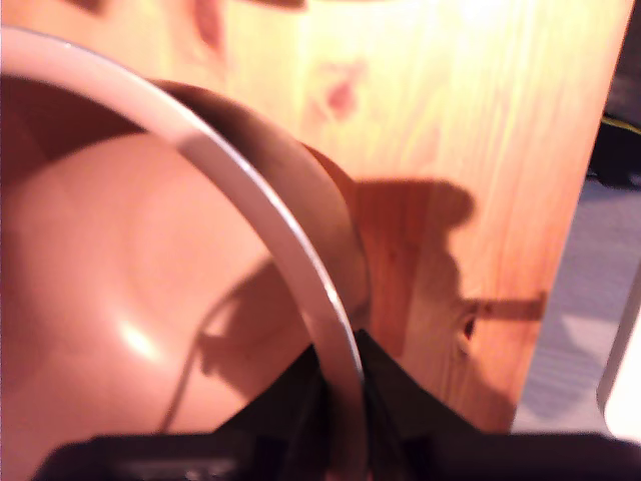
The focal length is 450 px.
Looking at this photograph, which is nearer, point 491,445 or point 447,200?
point 491,445

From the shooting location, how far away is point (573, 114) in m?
0.20

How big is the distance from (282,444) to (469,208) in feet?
0.56

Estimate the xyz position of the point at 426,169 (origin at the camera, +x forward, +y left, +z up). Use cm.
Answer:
(21.7, -4.9, 3.3)

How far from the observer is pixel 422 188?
22.0 cm

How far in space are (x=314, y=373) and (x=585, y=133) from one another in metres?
0.17

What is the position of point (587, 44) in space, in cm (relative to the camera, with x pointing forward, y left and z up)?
(18.6, -10.8, 8.0)

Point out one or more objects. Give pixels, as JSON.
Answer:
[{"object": "metallic pot", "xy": [130, 300]}]

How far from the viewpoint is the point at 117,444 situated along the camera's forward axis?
59 mm

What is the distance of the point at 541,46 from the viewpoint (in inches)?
7.48

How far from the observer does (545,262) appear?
0.723 ft

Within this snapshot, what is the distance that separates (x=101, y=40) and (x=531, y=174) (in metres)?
0.22

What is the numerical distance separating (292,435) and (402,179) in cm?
16.2

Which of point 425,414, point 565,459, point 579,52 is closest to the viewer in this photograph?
point 565,459

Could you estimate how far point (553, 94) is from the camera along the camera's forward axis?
0.639 ft

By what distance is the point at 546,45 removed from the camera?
0.19 m

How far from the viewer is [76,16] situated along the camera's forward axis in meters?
0.23

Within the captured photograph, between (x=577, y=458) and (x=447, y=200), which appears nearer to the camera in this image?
(x=577, y=458)
